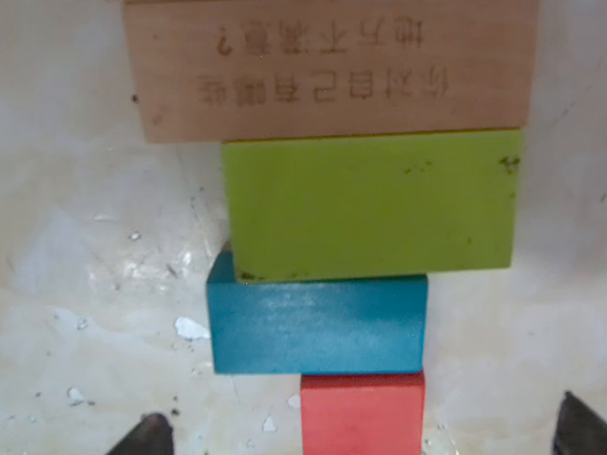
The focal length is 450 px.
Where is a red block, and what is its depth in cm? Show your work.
Pixel: (360, 412)
Edge pixels: (302, 427), (422, 423)
Apparent span = √((422 - 302)² + (427 - 423)²) = 120 px
Actual span ≈ 3.0 cm
Distance = focal length · actual span / apparent span = 450 · 3.0 / 120 = 11.2 cm
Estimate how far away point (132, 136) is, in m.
0.102
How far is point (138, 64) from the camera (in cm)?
8.4
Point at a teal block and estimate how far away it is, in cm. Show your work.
Pixel: (283, 328)
Edge pixels: (208, 312), (424, 314)
Apparent span = √((424 - 208)² + (314 - 312)²) = 216 px
Actual span ≈ 4.9 cm
Distance = focal length · actual span / apparent span = 450 · 4.9 / 216 = 10.2 cm
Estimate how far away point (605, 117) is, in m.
0.106
